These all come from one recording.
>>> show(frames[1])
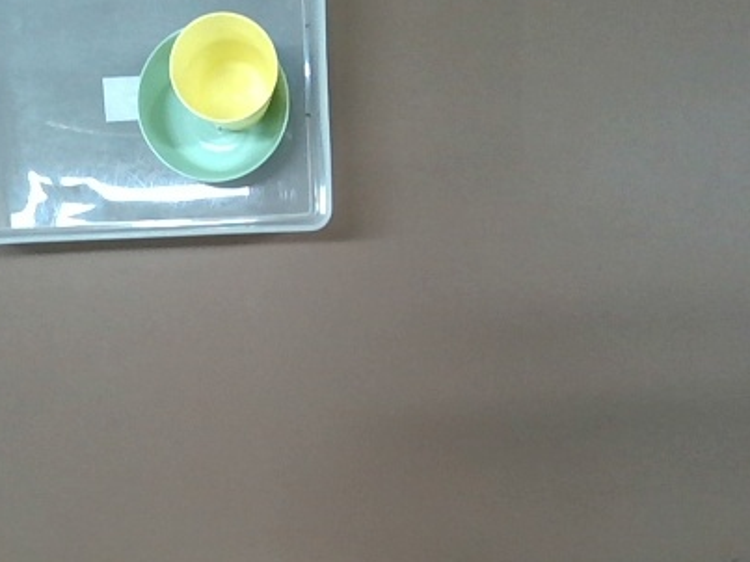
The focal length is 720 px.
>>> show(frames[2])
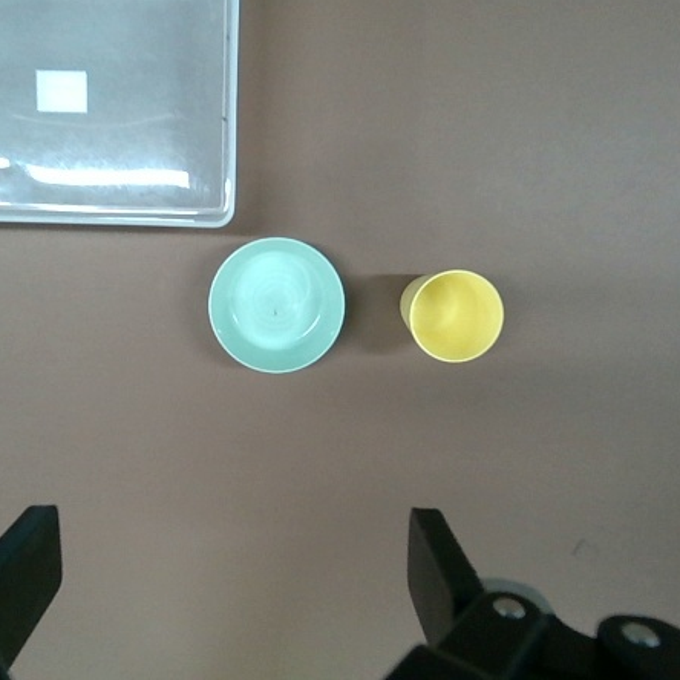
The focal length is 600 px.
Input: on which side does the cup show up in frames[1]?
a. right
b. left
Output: b
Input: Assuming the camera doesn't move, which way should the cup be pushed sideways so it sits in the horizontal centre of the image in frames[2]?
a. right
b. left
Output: b
